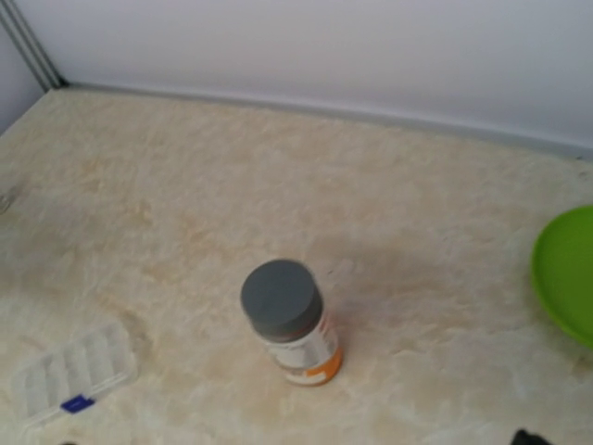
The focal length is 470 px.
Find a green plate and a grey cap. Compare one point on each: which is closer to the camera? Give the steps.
Green plate: pixel (562, 250), depth ≈ 38.5 cm
Grey cap: pixel (281, 298), depth ≈ 30.1 cm
Depths: 30.1 < 38.5
Closer to the camera: grey cap
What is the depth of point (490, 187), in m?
0.458
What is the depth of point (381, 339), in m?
0.382
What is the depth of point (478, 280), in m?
0.395
